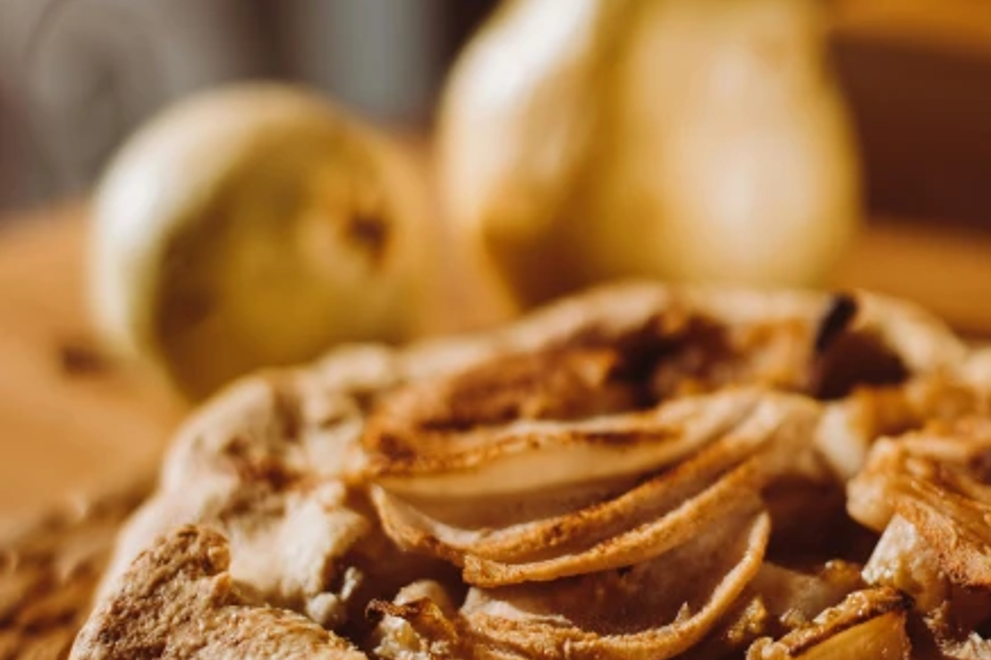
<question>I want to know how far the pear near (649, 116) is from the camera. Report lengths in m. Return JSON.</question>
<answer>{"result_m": 0.537}</answer>
